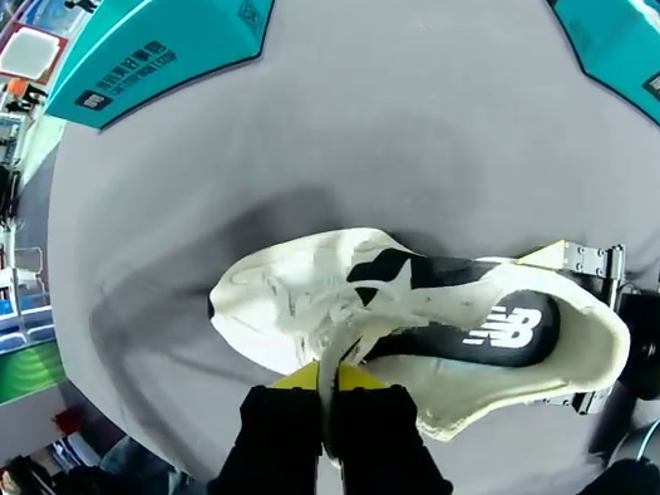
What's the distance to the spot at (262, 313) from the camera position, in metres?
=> ~0.176 metres.
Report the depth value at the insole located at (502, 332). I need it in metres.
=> ~0.146 metres.
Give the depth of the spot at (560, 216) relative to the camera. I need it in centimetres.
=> ~16.8 centimetres.
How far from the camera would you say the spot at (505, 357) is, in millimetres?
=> ~144 millimetres.
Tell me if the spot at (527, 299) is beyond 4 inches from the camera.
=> Yes.
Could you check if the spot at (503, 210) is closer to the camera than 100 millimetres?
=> No.
